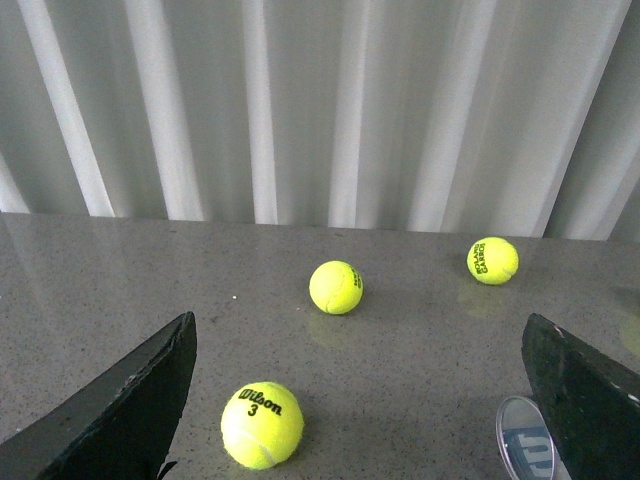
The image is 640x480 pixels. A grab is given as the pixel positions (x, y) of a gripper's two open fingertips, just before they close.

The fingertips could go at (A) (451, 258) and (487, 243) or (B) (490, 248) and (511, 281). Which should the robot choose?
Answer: B

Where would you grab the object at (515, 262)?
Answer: [[464, 258], [521, 266]]

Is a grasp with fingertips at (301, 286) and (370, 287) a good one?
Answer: Yes

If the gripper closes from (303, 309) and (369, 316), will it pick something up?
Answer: No

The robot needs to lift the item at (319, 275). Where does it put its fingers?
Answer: [[302, 285], [370, 296]]

